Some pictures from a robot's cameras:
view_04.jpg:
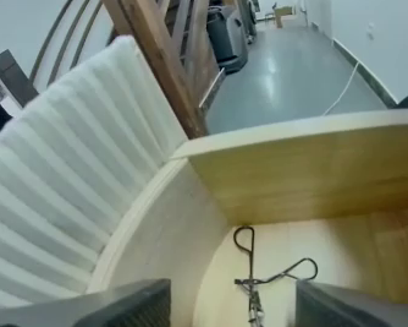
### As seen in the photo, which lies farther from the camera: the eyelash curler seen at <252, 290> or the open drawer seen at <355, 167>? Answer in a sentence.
The eyelash curler is more distant.

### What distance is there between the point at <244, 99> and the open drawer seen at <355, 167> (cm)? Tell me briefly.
Around 154.4 cm.

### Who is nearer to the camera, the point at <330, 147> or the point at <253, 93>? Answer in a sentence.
The closer one is the point at <330, 147>.

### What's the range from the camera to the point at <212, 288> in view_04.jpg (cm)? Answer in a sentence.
That's 14.0 cm.

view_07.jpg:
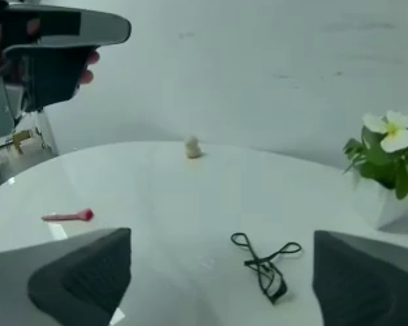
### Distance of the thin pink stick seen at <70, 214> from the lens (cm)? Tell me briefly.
32.6 cm, roughly.

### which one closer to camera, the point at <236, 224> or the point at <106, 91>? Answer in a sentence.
That would be the point at <236, 224>.

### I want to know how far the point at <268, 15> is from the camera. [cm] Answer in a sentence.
It's about 31.5 cm away.

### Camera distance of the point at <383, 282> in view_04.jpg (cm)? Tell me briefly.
About 8.6 cm.

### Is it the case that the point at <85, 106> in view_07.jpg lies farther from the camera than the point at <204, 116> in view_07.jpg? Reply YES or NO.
YES

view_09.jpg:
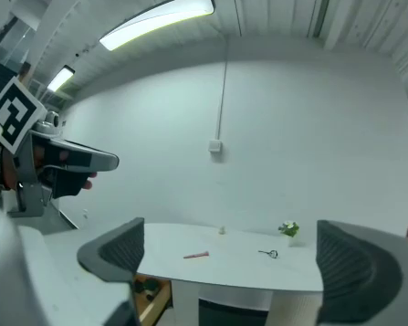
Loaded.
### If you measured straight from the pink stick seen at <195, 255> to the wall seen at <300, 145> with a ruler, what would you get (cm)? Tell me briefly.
Somewhere around 91.2 cm.

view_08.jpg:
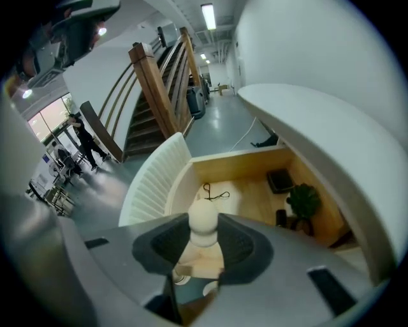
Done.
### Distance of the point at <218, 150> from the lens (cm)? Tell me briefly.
Roughly 126.4 cm.

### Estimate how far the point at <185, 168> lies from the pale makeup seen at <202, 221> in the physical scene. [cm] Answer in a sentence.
It comes to 14.6 cm.

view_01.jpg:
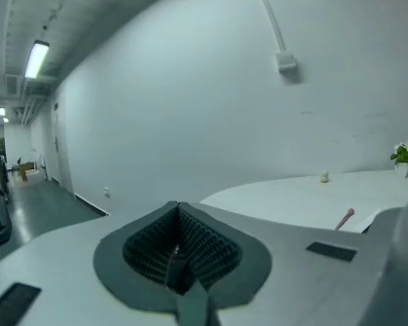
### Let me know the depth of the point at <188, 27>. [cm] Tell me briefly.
Looks like 72.1 cm.

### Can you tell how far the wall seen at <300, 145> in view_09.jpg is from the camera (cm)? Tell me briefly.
79.5 cm or so.

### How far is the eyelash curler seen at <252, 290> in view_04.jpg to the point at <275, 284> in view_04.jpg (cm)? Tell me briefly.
Approximately 2.0 cm.

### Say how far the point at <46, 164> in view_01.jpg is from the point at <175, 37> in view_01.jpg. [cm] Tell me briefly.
roughly 507.0 cm

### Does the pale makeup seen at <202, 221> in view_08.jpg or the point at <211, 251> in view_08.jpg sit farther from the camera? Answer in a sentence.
The point at <211, 251> in view_08.jpg is more distant.

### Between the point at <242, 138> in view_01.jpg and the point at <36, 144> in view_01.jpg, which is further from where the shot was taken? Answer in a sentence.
The farther one is the point at <36, 144> in view_01.jpg.

